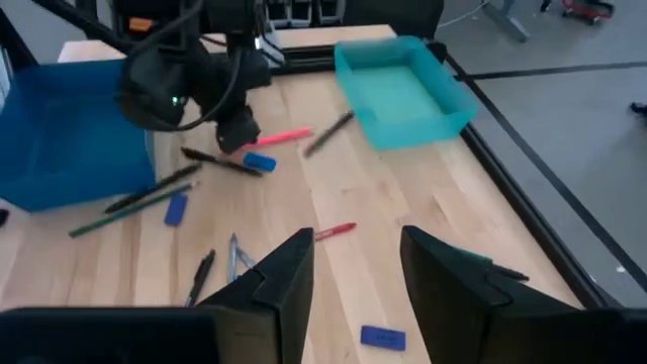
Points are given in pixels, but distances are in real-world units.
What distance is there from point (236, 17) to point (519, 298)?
40.7 centimetres

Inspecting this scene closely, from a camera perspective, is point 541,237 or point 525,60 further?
point 525,60

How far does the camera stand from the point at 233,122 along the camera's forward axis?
410 millimetres

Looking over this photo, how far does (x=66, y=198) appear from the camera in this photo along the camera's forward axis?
0.436 meters

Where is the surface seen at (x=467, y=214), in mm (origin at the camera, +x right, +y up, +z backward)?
(213, -47, -490)

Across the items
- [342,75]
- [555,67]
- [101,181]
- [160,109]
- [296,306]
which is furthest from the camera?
[555,67]

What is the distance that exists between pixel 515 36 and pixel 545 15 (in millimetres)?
657

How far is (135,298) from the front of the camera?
14.86 inches

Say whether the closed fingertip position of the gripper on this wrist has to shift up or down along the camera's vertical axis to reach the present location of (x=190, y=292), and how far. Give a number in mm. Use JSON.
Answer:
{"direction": "down", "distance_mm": 109}

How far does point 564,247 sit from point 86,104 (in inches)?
31.25

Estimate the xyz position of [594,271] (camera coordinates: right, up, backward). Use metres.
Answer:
(1.173, -0.382, -1.410)

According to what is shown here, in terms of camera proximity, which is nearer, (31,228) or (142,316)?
(142,316)

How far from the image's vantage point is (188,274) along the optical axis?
40.0 cm

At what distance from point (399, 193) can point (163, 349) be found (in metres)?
0.487

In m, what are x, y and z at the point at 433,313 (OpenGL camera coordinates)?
(0.027, -0.033, -0.082)

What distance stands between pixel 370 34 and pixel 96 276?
2.445 feet

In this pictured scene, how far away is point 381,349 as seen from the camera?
0.365 metres

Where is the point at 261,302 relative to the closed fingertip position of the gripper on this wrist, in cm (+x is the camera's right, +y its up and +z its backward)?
(-2.2, -0.3, 5.0)

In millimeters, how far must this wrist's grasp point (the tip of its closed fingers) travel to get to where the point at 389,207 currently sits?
388

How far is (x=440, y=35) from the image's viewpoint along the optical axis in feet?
8.674

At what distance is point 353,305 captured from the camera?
39.2cm

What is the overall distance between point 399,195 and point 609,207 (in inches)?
69.19

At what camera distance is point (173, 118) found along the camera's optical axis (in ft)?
1.123

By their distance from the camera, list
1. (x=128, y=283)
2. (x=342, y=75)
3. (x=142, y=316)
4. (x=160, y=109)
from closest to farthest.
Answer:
(x=142, y=316) → (x=160, y=109) → (x=128, y=283) → (x=342, y=75)

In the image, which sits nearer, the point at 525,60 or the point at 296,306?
the point at 296,306

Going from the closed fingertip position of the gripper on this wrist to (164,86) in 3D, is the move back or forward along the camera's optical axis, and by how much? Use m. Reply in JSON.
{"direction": "forward", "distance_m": 0.216}

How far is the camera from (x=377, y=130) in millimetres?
528
